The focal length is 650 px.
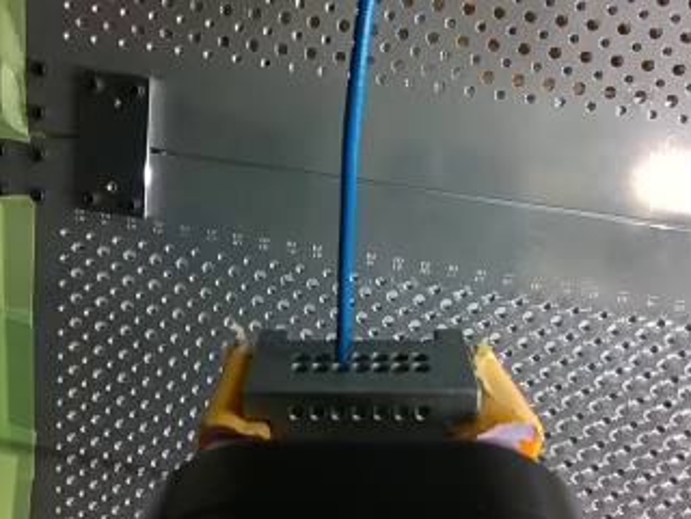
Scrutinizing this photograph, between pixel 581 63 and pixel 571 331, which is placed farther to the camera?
pixel 571 331

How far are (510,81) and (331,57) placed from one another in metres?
0.12

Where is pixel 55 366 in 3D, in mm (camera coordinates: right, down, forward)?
(-231, 85, 519)

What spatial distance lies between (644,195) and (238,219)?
0.28 m

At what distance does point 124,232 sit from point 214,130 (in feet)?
0.34

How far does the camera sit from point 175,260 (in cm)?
48.9

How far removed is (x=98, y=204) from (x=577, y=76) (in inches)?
13.63

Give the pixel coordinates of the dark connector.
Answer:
(361, 392)

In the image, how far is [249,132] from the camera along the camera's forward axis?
0.46 metres

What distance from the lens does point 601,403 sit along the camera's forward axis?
0.48 m

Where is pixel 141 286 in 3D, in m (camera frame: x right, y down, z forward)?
(-0.155, 0.021, 0.496)

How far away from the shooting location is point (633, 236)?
1.477 feet

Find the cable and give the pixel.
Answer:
(353, 163)

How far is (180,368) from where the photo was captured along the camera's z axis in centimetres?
50.8

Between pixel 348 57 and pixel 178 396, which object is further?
pixel 178 396

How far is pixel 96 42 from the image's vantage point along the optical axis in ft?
1.50

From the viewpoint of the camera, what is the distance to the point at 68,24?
1.500 ft

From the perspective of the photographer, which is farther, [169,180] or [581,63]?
[169,180]

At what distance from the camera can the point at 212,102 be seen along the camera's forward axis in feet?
1.51
